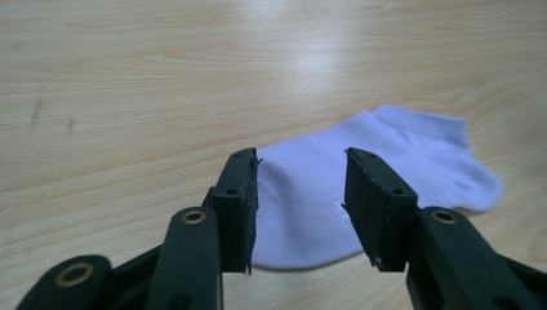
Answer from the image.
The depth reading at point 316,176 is 17 cm.
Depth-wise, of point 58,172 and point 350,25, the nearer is point 58,172.
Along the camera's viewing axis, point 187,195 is 16 cm out.
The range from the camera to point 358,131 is 19 cm.
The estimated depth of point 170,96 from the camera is 20 cm.
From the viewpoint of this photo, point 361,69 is 25 cm away.
